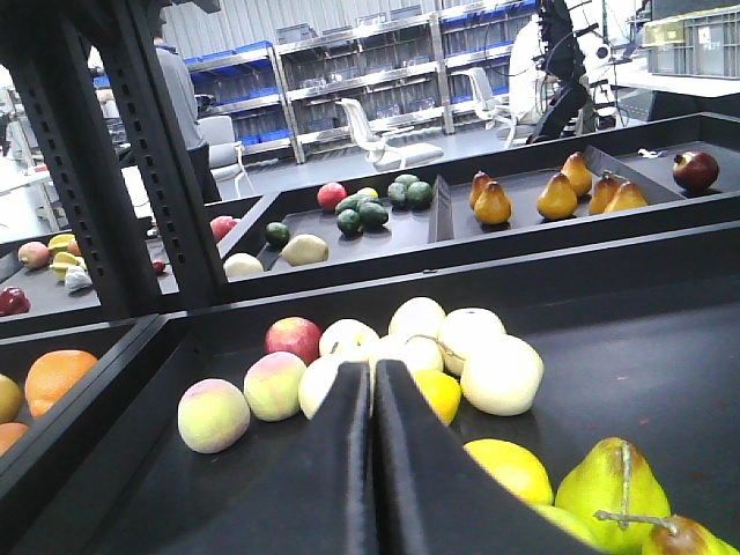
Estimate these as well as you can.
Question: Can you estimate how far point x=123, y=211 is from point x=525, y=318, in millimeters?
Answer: Best guess: 628 millimeters.

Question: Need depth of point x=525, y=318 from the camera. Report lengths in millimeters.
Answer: 780 millimeters.

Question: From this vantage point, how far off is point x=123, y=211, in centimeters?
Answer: Maybe 90.0 centimeters.

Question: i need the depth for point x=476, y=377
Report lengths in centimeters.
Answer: Roughly 57.1 centimeters.

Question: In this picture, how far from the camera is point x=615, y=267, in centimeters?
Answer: 78.4 centimeters.

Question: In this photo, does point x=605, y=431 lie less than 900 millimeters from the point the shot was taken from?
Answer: Yes.

